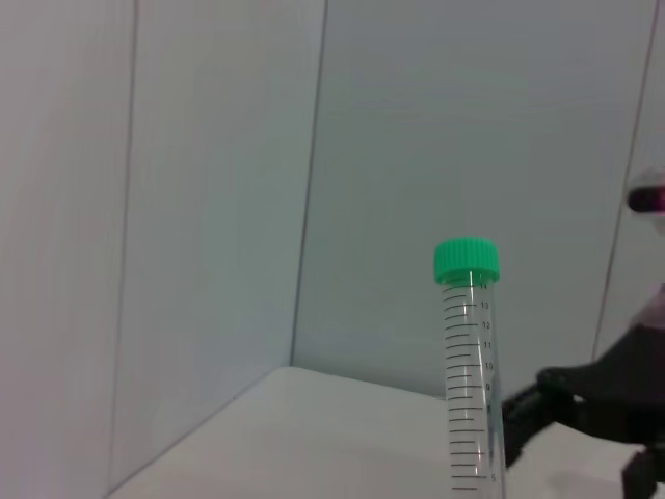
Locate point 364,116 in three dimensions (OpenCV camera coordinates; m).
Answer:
(0.050, -0.174, 0.815)

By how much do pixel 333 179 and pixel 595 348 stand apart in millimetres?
387

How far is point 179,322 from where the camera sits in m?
0.59

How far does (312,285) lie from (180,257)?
324 mm

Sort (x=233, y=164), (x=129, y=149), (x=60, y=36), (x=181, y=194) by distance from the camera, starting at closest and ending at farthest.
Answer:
(x=60, y=36) < (x=129, y=149) < (x=181, y=194) < (x=233, y=164)

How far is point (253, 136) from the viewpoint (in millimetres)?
661

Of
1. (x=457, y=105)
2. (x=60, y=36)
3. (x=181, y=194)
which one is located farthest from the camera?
(x=457, y=105)

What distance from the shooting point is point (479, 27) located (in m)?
0.76

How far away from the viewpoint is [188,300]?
1.954 feet

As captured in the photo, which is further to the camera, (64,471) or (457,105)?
(457,105)

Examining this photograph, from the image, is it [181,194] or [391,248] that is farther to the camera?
[391,248]

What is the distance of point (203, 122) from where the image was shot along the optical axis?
22.18 inches

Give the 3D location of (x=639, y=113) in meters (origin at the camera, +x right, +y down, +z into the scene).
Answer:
(0.356, -0.156, 0.725)

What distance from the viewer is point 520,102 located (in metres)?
0.76

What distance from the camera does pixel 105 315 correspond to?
48.3 centimetres

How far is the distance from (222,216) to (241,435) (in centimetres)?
22.8

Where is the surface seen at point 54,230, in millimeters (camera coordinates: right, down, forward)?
(-175, -14, 413)

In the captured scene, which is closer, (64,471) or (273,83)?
(64,471)

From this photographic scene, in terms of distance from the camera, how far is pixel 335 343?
86.9 cm

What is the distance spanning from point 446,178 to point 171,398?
1.385 feet

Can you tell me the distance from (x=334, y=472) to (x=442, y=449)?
0.447ft

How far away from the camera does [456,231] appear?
798 mm

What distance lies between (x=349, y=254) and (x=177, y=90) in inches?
15.22
